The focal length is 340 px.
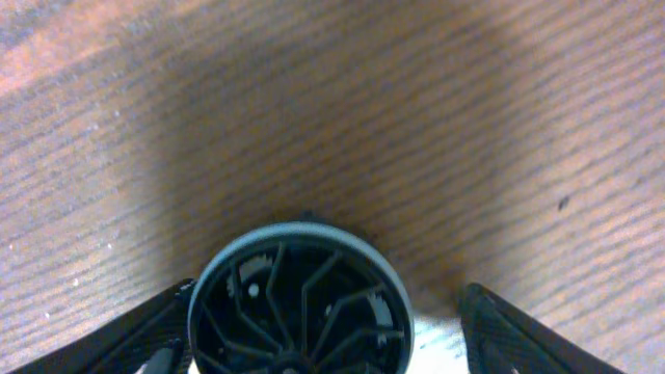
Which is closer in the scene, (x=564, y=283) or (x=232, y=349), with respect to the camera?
(x=232, y=349)

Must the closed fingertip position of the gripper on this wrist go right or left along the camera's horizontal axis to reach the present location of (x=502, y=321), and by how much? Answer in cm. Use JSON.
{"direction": "right", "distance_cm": 3.9}

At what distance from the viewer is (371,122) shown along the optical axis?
0.092m

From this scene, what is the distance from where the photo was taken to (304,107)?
92 mm

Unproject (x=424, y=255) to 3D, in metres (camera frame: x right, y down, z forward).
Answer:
(0.027, 0.020, 0.097)

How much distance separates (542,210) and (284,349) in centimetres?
7.9

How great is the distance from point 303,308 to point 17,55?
0.334 ft

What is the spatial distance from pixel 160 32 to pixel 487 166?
0.316 ft

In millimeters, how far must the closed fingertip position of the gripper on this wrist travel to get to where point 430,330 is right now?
32

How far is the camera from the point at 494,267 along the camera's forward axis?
0.097 metres

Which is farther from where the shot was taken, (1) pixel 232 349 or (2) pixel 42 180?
(2) pixel 42 180

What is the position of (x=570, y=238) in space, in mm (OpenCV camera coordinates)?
(69, 15, 96)

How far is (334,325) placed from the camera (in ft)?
0.243

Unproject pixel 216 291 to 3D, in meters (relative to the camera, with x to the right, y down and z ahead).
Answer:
(-0.025, 0.024, 0.076)

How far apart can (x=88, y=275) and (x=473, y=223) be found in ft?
0.370

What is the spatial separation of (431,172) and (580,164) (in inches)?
1.64

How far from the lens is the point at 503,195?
94 millimetres

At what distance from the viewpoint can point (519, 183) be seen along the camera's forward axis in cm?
9.4

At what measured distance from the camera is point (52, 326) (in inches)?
3.95

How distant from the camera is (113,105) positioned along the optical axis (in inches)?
3.62

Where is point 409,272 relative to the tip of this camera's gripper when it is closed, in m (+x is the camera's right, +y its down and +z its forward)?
(0.023, -0.010, 0.003)

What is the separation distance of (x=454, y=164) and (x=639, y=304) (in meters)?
0.070

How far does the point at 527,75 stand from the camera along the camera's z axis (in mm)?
90
